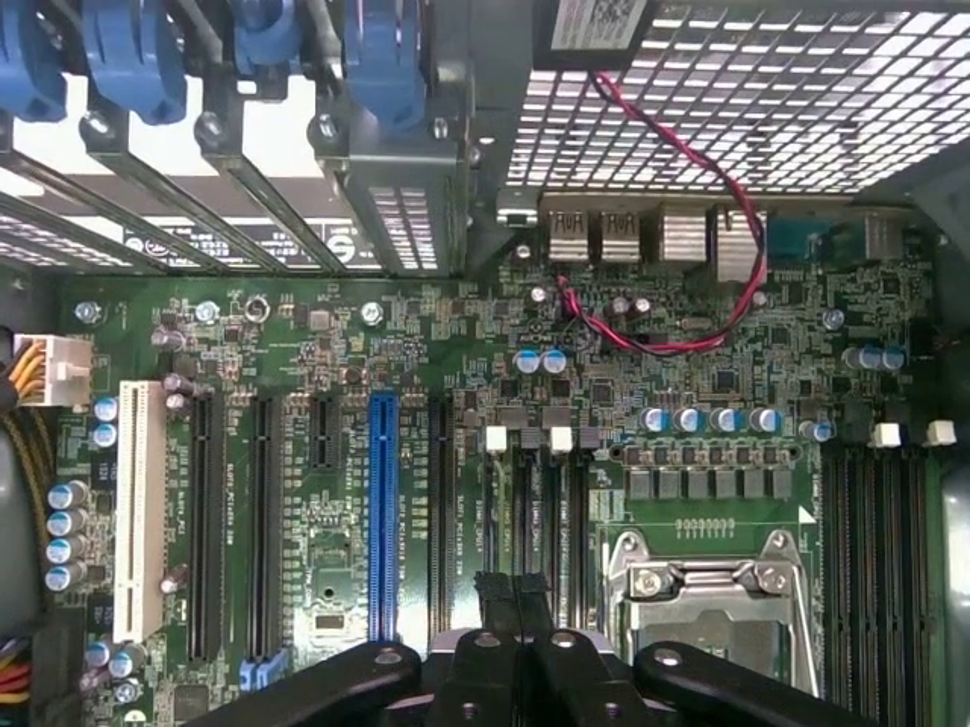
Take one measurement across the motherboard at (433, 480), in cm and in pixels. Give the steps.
True size ≈ 28.5 cm
Opposite edges: (86, 492), (881, 465)
Size in pixels = √((881 - 86)² + (492 - 465)²) = 795 px
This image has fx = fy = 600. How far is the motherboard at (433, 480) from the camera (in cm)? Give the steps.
Distance from the camera = focal length · true size / size in pixels = 600 · 28.5 / 795 = 21.5 cm
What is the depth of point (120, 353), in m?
0.210
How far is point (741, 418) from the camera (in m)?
0.218
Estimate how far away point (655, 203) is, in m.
0.190
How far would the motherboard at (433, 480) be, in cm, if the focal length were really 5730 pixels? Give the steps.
Distance from the camera = focal length · true size / size in pixels = 5730 · 28.5 / 795 = 205.4 cm
